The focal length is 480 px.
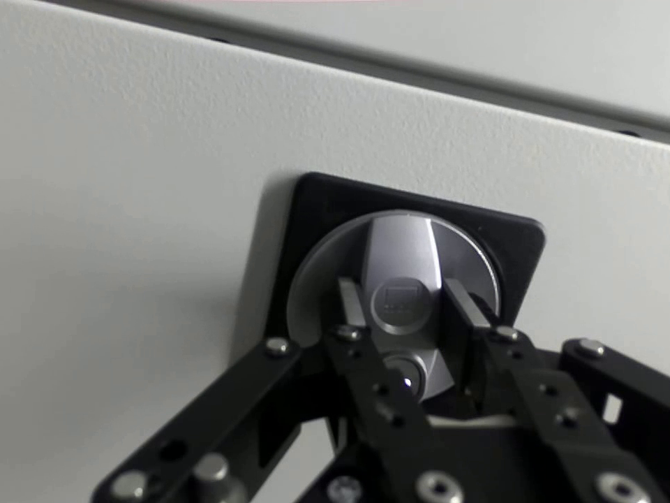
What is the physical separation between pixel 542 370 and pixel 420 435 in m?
0.038

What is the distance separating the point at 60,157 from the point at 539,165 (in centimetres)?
15.5

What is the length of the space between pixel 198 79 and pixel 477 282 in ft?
0.368

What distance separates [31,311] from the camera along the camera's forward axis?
164 millimetres

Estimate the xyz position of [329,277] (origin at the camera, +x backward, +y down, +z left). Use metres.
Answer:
(-0.163, 0.009, 0.002)

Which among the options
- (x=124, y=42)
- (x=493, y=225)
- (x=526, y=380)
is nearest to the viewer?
(x=526, y=380)

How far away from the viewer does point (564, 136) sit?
0.513 ft

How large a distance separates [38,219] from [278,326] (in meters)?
0.089

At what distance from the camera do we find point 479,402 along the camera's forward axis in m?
0.128

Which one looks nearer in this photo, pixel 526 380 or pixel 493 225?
pixel 526 380

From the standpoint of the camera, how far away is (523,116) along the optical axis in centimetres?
15.4

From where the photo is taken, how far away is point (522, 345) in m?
0.124

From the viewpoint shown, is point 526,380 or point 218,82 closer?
point 526,380

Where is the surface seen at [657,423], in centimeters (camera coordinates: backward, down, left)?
(-10.4, 3.6, -6.7)

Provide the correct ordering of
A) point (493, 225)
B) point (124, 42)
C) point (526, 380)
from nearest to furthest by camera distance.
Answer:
point (526, 380), point (124, 42), point (493, 225)

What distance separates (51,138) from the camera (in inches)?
5.79

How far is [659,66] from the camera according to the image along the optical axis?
15.3 cm

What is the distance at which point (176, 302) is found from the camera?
0.167 meters

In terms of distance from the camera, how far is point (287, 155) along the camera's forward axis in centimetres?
15.3

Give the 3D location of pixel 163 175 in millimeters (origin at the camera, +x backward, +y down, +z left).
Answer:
(-153, -25, 56)

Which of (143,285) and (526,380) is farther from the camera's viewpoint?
(143,285)

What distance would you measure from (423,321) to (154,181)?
0.328 ft

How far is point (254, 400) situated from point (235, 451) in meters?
0.011
